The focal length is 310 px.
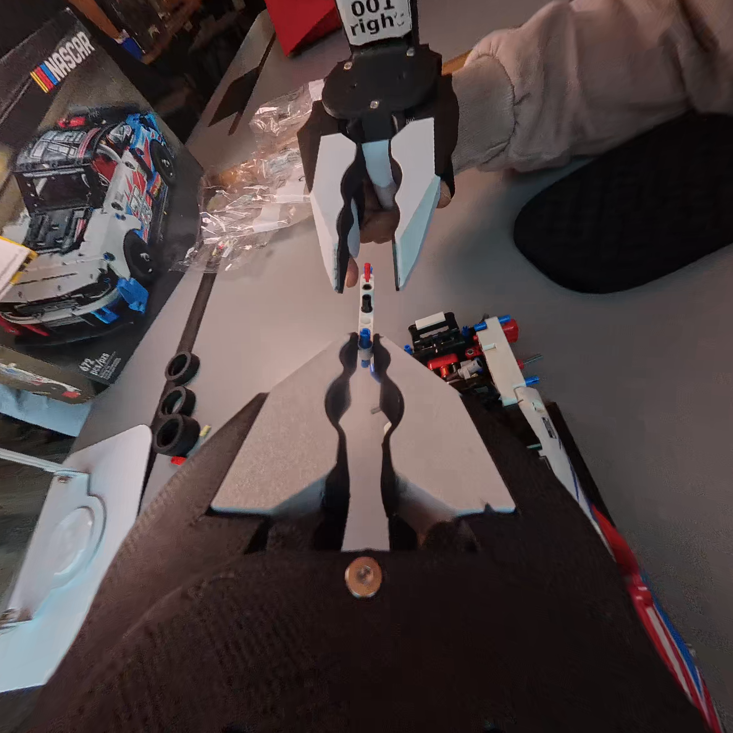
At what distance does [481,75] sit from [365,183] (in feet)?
0.426

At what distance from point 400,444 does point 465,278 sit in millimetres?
254

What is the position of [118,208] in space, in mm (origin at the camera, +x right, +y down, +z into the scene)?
(-343, -219, 426)

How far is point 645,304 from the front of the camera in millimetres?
222

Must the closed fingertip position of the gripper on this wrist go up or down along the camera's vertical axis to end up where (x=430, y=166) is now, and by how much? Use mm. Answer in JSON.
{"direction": "up", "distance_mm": 96}

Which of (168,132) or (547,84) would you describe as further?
(168,132)

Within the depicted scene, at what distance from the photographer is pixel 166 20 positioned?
2.391m

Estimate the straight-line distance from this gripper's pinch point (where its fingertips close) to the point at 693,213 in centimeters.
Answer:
26.1

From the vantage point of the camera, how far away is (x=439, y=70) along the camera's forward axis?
0.192m

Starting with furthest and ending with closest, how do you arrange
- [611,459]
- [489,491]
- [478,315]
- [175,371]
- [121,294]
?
1. [121,294]
2. [175,371]
3. [478,315]
4. [611,459]
5. [489,491]

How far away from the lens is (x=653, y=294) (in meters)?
0.223

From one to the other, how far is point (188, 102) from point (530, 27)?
2.764 feet

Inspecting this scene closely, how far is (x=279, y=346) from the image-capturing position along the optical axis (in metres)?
0.351

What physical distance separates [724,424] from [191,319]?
1.790 feet

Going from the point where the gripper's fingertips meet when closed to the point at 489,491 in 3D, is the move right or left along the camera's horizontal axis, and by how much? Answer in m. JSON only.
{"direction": "right", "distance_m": 0.027}

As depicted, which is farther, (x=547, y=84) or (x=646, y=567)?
(x=547, y=84)

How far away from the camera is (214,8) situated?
9.108 ft

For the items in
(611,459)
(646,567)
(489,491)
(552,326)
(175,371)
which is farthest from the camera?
(175,371)

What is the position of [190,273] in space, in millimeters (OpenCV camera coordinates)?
(-293, -155, 512)

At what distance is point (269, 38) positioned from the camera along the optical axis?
3.005 feet

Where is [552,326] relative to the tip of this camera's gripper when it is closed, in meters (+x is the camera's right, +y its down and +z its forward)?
(0.146, -0.017, 0.088)

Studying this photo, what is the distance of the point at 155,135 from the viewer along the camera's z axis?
45.4 centimetres

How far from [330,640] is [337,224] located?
0.177 meters

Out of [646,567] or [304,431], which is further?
[646,567]

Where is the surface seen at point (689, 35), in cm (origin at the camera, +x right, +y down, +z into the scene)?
(23.1, -23.7, 22.0)

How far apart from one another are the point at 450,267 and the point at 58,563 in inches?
19.60

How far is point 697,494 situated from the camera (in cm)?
16.8
